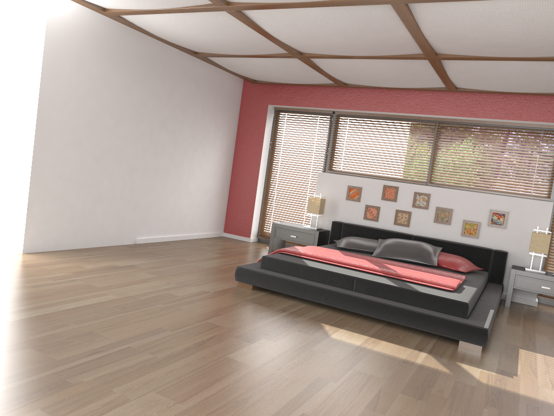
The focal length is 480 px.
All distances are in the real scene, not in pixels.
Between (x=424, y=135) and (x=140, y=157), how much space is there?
3653mm

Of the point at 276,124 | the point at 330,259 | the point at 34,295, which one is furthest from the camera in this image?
the point at 276,124

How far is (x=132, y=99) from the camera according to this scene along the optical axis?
18.1 feet

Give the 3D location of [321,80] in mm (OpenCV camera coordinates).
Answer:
(572, -1652, 6220)

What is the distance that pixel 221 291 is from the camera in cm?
420

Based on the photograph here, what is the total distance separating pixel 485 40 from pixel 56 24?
3.80 metres

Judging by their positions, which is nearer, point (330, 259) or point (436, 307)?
point (436, 307)

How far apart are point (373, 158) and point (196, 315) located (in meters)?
4.01

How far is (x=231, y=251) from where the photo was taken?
6349mm

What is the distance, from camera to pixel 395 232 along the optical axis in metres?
6.04

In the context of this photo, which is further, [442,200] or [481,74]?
[442,200]

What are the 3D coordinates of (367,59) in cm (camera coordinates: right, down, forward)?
(92, -151, 488)

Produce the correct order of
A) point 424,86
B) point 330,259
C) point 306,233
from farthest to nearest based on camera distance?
1. point 306,233
2. point 424,86
3. point 330,259

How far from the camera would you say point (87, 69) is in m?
4.91

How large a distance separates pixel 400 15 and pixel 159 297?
2811mm

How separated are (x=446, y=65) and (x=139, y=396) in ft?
13.5

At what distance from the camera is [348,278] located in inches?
162

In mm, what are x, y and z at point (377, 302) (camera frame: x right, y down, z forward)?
(805, 757, 3848)

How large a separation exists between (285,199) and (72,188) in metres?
3.22

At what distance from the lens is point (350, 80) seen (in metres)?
5.98

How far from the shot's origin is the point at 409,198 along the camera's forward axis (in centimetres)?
614

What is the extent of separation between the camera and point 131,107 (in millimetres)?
5506

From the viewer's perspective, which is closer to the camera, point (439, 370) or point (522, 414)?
point (522, 414)
